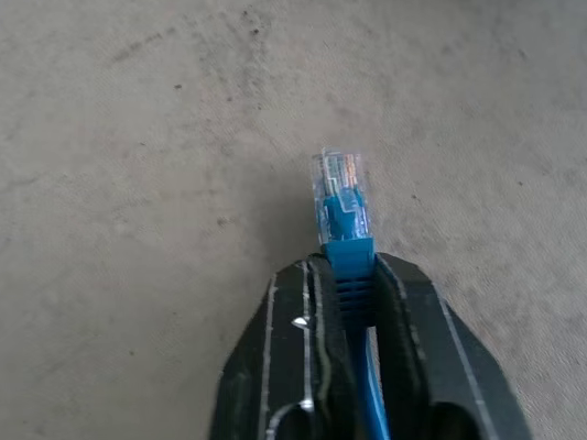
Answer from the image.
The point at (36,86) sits 126 millimeters from the camera.
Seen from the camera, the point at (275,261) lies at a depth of 107 millimeters.
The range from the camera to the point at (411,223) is 110 millimeters.
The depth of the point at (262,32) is 128 millimeters.
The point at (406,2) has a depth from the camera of 128 millimeters.
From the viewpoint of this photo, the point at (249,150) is 117 millimeters away.
